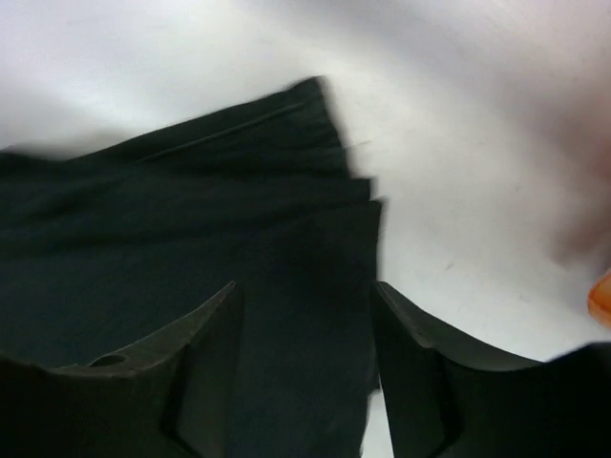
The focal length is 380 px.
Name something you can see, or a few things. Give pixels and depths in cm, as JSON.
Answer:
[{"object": "dark cloth", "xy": [192, 211], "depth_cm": 21.8}]

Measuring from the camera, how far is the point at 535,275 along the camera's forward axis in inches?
10.32

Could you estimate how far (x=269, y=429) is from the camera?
26.1 cm

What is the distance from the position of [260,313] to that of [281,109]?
12.6cm

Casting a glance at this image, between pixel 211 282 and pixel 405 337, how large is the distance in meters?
0.160

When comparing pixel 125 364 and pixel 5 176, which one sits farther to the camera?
pixel 5 176

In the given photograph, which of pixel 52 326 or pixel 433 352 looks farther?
pixel 52 326

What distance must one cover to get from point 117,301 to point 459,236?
224 millimetres

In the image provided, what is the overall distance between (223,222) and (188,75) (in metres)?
0.086

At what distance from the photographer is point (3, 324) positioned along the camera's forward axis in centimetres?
23.1

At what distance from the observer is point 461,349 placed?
78 mm

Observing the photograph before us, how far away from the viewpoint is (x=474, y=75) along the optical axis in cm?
22.0

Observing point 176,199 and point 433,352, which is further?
point 176,199

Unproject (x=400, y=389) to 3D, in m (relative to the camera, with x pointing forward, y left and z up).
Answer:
(0.101, -0.024, -0.043)

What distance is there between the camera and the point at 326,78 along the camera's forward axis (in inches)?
8.56

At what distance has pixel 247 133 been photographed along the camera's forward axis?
0.218 m

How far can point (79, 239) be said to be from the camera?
0.720 ft

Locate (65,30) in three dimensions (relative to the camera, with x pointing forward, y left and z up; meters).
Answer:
(0.203, 0.134, 0.110)
